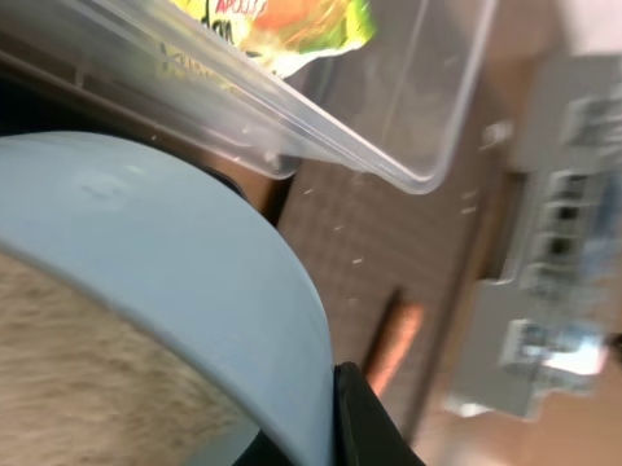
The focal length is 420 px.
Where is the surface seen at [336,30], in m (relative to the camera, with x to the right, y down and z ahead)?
(0.013, -0.103, 0.212)

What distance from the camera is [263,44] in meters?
0.20

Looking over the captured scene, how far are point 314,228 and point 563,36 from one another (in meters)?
0.55

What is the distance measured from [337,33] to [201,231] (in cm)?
16.9

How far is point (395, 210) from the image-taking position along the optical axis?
0.36 meters

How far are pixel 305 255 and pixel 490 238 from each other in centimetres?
34.1

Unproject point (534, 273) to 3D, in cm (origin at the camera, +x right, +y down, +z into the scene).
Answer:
(27.0, 4.9, 49.8)

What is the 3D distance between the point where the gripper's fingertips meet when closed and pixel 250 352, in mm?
32

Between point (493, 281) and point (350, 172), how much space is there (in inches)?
12.31

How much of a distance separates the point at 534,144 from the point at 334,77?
0.39 m

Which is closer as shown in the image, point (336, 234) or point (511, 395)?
point (336, 234)

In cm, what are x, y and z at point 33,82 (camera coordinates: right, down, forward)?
(-10.2, -5.5, 15.6)

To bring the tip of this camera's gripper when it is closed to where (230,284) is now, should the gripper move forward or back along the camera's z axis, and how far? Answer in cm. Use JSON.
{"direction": "back", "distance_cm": 1.9}

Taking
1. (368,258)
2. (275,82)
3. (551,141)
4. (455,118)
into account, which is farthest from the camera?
(551,141)

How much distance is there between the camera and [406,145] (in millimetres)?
193

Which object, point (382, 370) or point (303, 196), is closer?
point (303, 196)

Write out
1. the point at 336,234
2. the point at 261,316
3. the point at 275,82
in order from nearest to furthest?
1. the point at 261,316
2. the point at 275,82
3. the point at 336,234

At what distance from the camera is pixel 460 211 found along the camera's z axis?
45.0cm

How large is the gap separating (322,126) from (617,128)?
0.55m

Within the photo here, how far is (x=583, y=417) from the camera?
89.1 cm

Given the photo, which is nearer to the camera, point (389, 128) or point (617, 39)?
point (389, 128)

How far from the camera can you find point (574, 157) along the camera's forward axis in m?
0.49

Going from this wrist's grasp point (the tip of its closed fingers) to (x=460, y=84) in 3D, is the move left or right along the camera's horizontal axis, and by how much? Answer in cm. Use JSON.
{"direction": "right", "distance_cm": 6.6}

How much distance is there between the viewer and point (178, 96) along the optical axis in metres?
0.19

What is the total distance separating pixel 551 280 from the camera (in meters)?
0.49

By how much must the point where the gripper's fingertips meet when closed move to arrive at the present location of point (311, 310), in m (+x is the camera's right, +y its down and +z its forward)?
(-0.002, -0.016, 0.003)

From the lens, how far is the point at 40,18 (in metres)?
0.15
